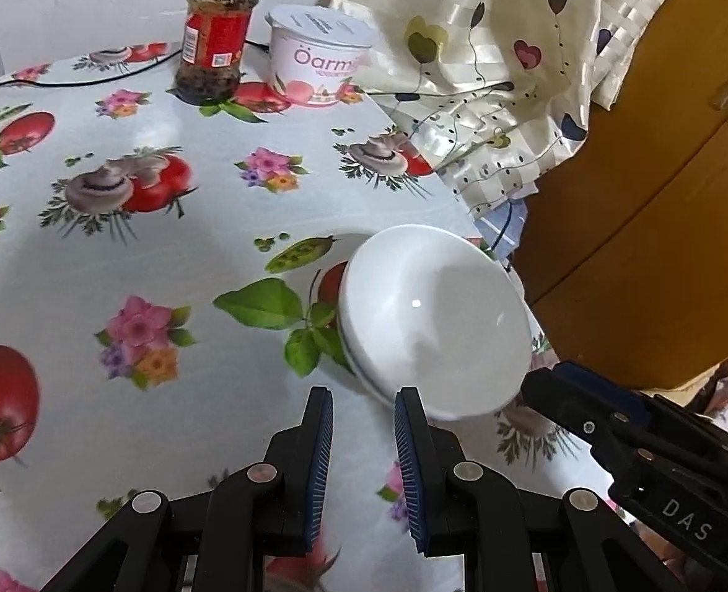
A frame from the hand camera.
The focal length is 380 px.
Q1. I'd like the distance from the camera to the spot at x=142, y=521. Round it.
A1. About 6 cm.

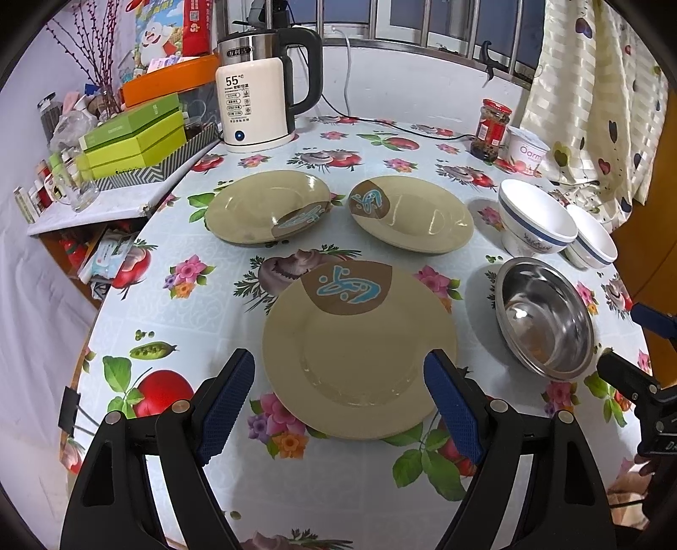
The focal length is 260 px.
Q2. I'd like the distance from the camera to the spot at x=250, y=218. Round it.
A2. About 29 cm.

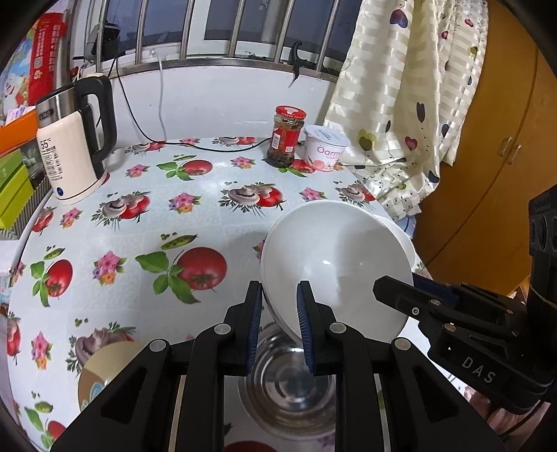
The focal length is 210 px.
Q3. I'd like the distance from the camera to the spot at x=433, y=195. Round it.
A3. About 83 cm.

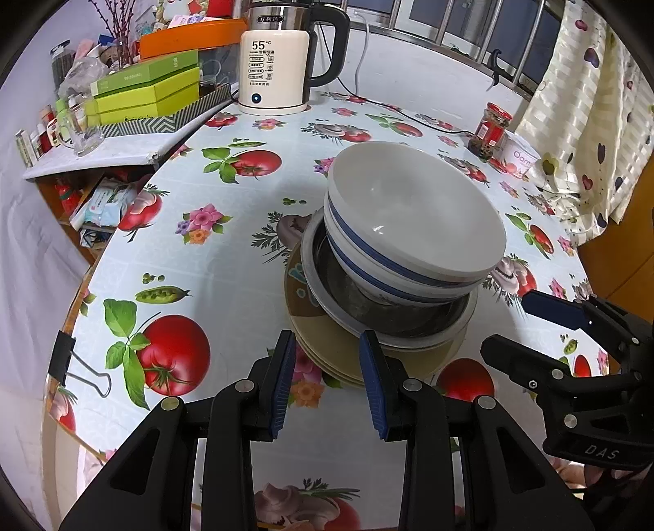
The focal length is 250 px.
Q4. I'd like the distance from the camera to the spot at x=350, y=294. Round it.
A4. About 15 cm.

